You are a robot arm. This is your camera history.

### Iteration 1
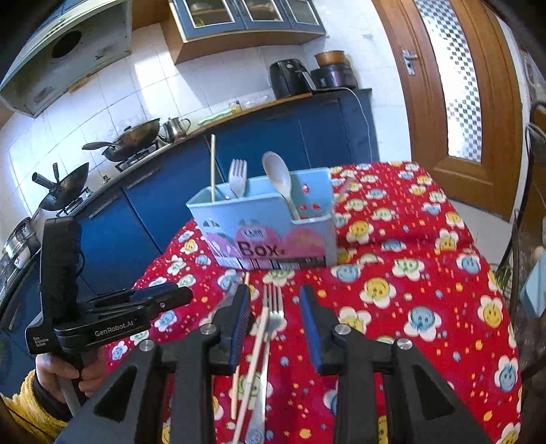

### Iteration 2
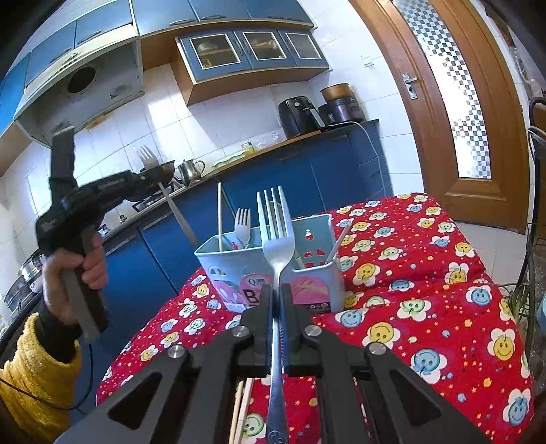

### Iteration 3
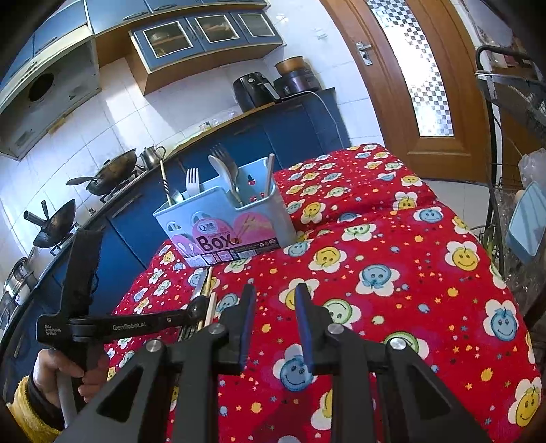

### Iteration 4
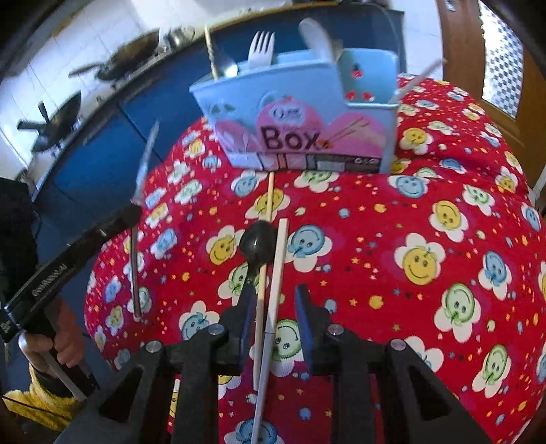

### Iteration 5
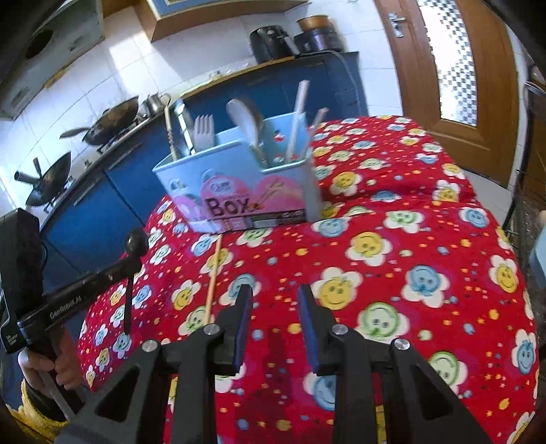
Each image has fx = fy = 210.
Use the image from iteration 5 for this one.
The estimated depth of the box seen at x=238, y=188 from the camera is 211 millimeters.
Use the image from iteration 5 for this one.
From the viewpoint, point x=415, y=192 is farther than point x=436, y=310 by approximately 102 millimeters.
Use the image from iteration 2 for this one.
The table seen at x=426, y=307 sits 174 millimeters from the camera.
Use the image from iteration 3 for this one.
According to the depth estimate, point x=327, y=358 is 67 millimeters from the camera.
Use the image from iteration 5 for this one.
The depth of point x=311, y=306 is 100 millimeters.
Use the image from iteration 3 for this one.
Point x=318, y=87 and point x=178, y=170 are 1208 millimeters apart.
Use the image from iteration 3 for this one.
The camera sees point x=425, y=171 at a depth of 1130 millimeters.
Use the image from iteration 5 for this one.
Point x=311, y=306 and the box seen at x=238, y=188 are 151 millimeters apart.
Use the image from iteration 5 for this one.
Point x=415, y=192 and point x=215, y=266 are 255 millimeters apart.
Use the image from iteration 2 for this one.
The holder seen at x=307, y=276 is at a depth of 231 millimeters.
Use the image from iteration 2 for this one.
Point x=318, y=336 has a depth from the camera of 76 millimeters.
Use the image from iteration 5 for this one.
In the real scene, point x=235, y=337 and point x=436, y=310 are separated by 136 millimeters, point to point.
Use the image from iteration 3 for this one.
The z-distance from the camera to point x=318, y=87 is 1242 millimeters.
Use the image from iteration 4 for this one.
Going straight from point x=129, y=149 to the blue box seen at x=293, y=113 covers 692 millimeters.
